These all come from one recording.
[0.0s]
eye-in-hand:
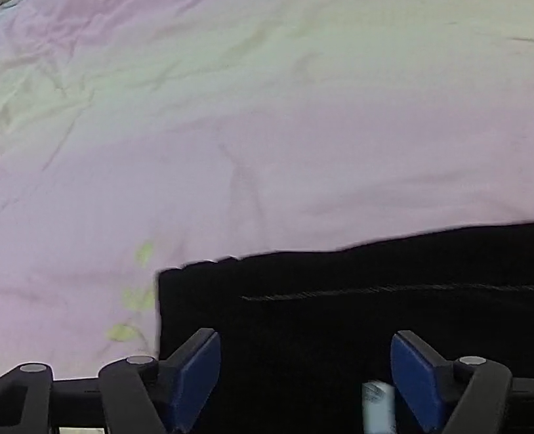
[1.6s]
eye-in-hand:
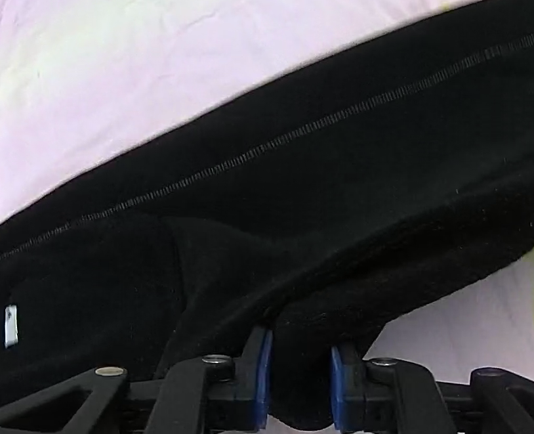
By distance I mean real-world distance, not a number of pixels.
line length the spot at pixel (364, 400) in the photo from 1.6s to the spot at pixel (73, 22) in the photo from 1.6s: 63 cm
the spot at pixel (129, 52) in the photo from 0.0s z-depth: 58 cm
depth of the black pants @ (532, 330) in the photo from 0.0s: 26 cm
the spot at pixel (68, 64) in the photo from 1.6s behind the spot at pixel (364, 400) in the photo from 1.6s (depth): 42 cm
